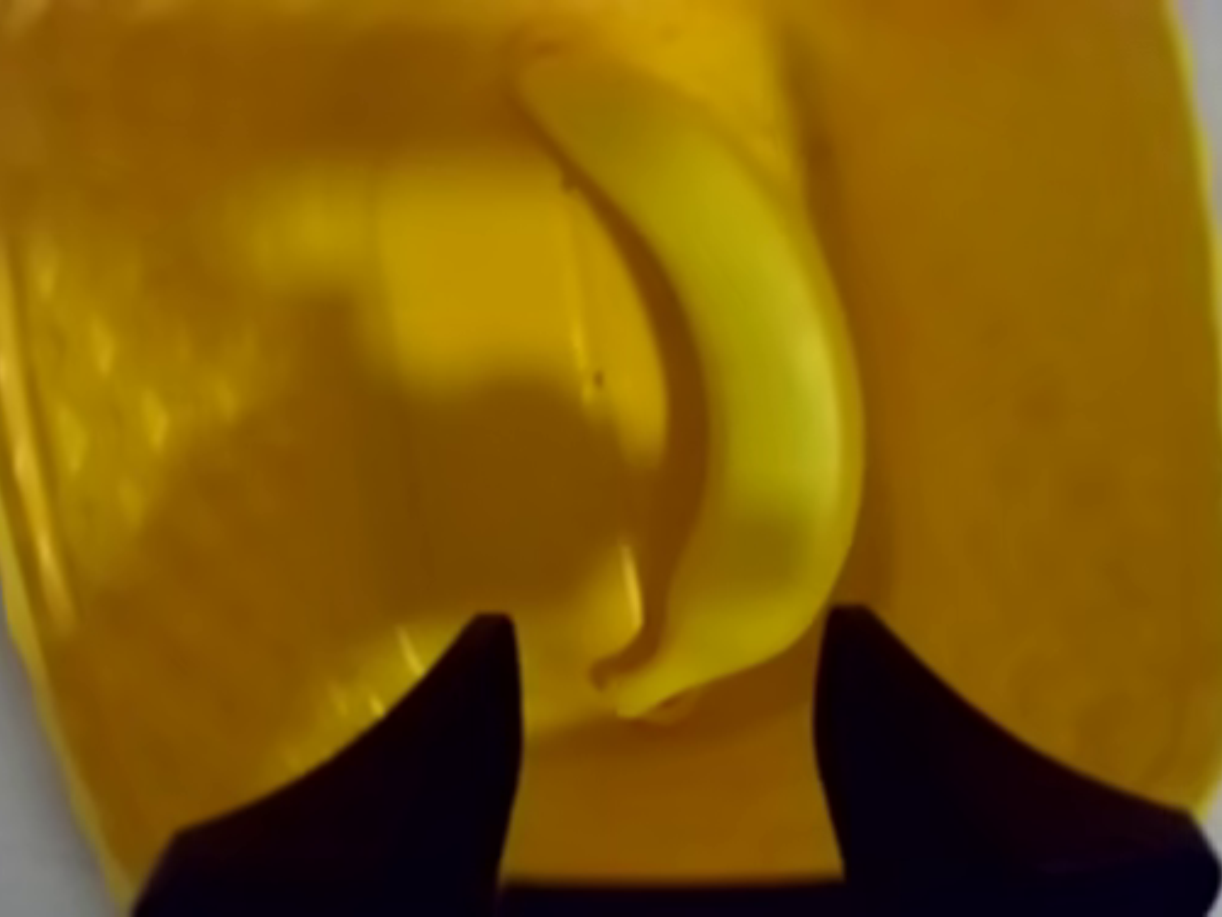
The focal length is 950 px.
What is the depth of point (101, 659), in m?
0.150
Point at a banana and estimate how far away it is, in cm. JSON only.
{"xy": [720, 225], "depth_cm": 20.9}
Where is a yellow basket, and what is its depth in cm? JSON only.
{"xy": [335, 406], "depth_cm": 21.7}
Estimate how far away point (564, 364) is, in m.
0.229
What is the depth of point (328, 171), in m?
0.207
